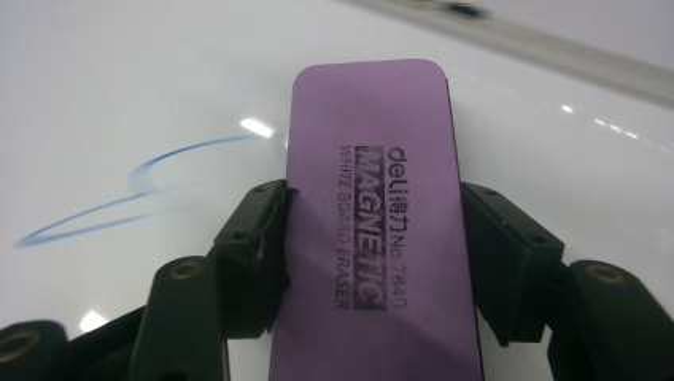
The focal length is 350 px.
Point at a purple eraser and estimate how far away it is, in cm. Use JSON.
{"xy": [375, 323], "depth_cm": 7.6}
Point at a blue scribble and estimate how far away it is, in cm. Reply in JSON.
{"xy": [143, 188], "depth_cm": 13.6}
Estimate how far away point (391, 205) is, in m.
0.08
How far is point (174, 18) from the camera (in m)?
0.17
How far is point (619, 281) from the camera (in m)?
0.06
